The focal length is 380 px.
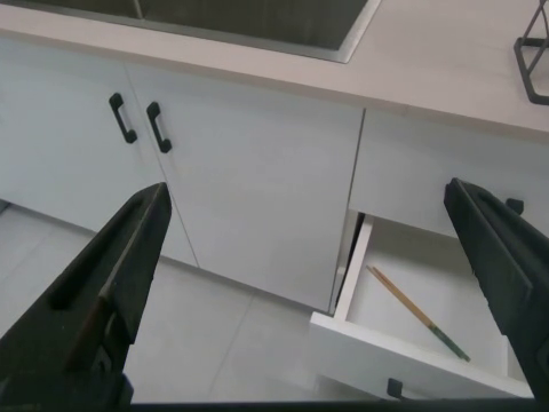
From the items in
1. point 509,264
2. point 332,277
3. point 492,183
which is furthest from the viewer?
point 332,277

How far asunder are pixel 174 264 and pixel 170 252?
157 mm

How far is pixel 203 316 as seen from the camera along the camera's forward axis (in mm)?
1054

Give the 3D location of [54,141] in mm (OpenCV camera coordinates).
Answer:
(-475, -139, 821)

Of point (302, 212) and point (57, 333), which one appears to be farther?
point (302, 212)

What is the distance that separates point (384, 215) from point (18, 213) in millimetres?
1220

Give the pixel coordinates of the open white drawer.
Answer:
[350, 300]

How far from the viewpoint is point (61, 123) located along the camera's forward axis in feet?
2.490

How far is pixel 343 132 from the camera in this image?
0.518 m

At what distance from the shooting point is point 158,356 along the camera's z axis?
995 millimetres

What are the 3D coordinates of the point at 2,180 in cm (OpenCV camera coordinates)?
(-76.2, -7.2, 106.9)

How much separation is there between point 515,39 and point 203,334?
932 millimetres

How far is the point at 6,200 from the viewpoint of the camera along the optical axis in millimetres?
1272

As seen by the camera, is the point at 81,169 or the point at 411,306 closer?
the point at 411,306

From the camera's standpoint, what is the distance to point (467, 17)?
59.5cm

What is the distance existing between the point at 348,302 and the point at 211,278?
633mm

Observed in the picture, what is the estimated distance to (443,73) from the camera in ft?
1.597

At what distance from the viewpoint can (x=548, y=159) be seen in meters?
0.440
